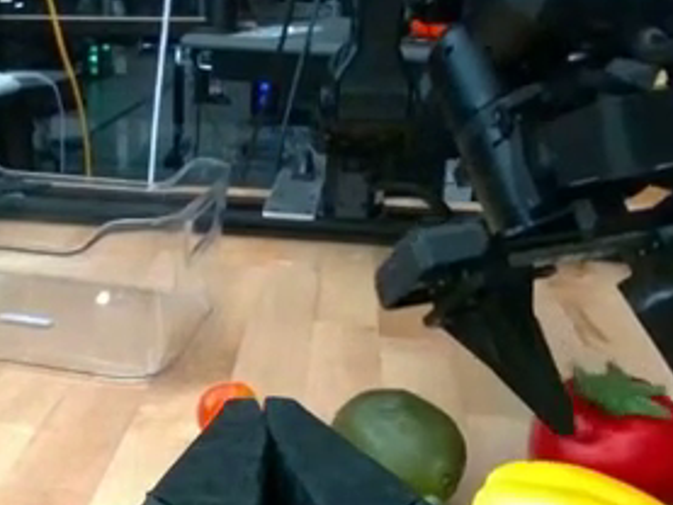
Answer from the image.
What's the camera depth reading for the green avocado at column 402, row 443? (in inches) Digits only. 14.5
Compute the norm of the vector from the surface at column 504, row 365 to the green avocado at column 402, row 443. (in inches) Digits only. 2.4
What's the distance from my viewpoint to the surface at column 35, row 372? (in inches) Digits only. 18.6
